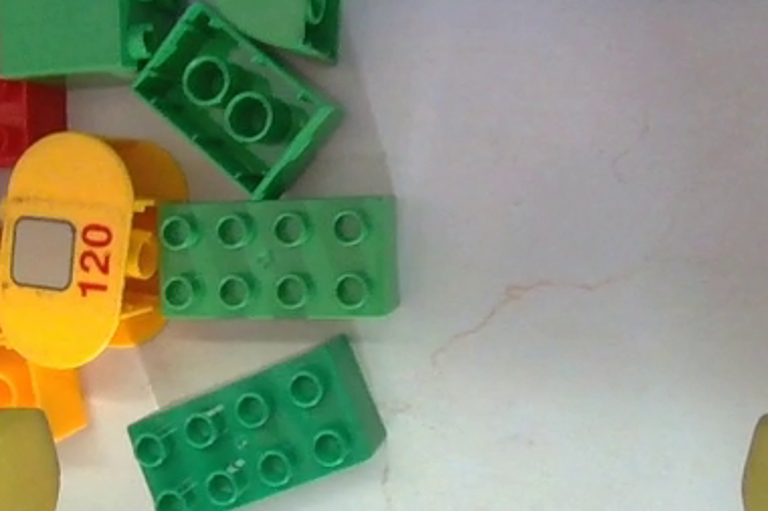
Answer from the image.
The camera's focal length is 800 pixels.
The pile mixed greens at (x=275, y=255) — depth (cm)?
Approximately 21.0 centimetres
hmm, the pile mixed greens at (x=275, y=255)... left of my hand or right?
Left
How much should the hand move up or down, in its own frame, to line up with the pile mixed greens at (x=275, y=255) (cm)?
4.3 centimetres down
